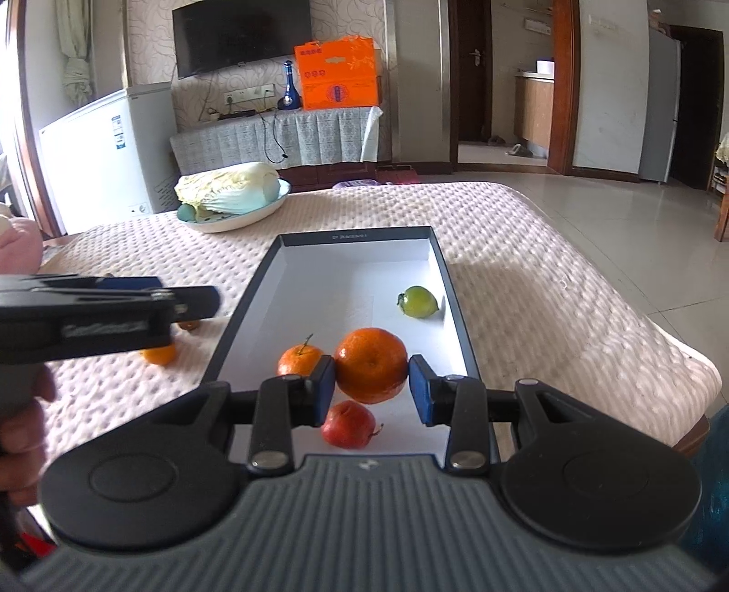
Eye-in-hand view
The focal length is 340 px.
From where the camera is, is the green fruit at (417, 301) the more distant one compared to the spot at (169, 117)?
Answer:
No
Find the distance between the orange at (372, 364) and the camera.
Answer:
Approx. 0.4 ft
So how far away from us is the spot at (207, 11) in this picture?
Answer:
Approx. 4.6 ft
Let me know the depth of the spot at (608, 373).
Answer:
Approx. 0.7 ft
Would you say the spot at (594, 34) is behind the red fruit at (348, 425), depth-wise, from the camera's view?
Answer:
Yes
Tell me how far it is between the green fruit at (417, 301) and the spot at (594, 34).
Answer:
Approx. 9.0 ft
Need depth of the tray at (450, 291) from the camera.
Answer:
Approx. 0.9 ft
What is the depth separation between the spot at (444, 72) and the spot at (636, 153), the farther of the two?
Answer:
Approx. 0.9 ft
